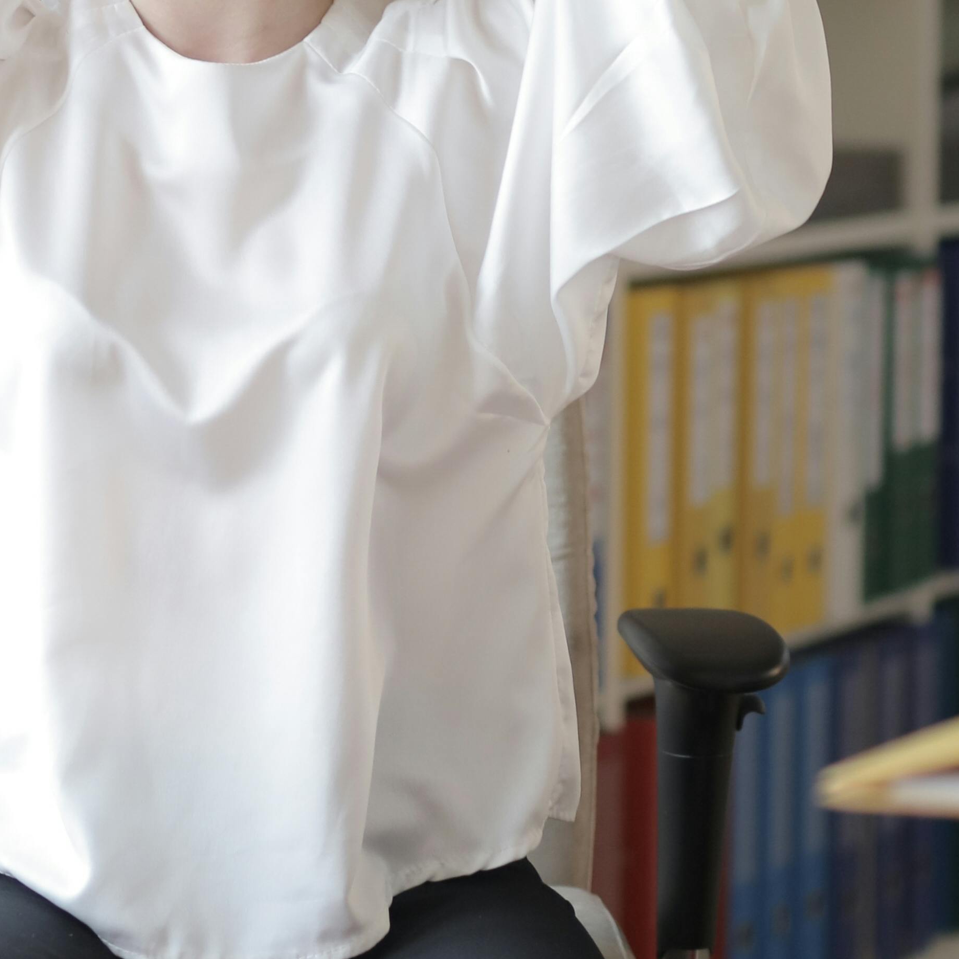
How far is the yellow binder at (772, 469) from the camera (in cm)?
318.9
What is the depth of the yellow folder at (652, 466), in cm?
302.3
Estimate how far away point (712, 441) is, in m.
3.107
